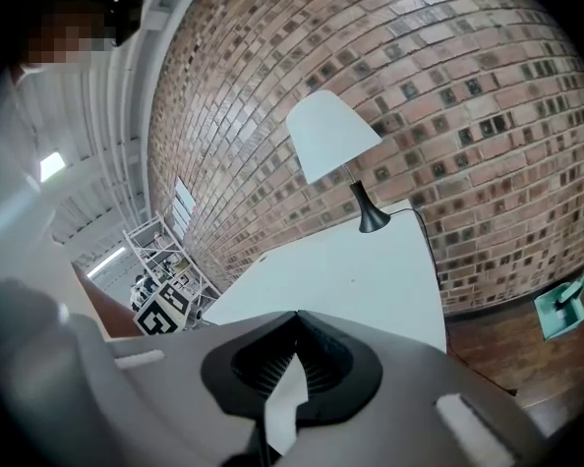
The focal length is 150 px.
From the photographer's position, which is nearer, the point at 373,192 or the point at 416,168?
the point at 416,168

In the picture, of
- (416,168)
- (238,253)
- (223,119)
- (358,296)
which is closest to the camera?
(358,296)

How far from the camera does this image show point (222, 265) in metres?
1.502

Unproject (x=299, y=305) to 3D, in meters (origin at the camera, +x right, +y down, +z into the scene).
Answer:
(0.015, 0.154, 0.297)

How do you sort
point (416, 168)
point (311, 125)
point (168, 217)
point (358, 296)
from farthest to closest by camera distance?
1. point (168, 217)
2. point (416, 168)
3. point (311, 125)
4. point (358, 296)

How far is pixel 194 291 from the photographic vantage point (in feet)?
6.911

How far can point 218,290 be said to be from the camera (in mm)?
2234

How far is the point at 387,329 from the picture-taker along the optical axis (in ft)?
0.475

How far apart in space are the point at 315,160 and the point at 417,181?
1.091 feet

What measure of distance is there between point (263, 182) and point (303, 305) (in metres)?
0.556

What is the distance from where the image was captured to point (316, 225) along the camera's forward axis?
2.103 feet

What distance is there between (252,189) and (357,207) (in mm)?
500

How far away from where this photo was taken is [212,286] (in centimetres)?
219.7

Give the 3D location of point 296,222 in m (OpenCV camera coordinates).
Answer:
(0.021, -0.051, 0.689)

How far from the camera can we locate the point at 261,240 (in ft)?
2.961

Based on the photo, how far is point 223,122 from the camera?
58.5 centimetres

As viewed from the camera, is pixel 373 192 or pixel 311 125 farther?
pixel 373 192

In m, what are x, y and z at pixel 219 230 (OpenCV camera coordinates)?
(-0.574, -0.026, 1.116)

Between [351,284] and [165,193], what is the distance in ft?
6.678

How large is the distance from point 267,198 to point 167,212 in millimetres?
1895

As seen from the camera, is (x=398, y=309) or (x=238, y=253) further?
(x=238, y=253)

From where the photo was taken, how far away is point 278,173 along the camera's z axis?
23.55 inches

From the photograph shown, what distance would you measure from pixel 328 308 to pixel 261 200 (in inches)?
24.05
